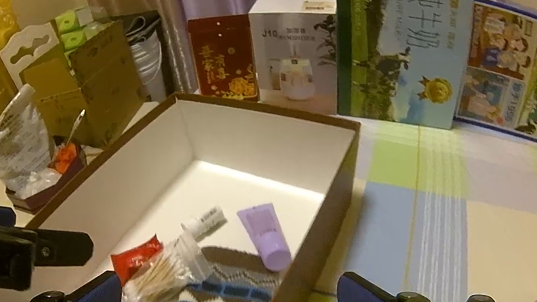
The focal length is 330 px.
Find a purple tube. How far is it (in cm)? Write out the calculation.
Pixel: (261, 223)
Opposite edges: (253, 243), (282, 232)
Size in the image = sqrt((282 - 253)^2 + (243 - 232)^2) = 31 px
Real size: about 3.1 cm
Distance = focal length * real size / size in the image = 330 * 3.1 / 31 = 33.0 cm
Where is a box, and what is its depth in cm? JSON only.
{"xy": [403, 7], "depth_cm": 35.1}
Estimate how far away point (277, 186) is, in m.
0.429
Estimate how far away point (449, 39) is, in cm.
35.3
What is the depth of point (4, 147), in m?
0.889
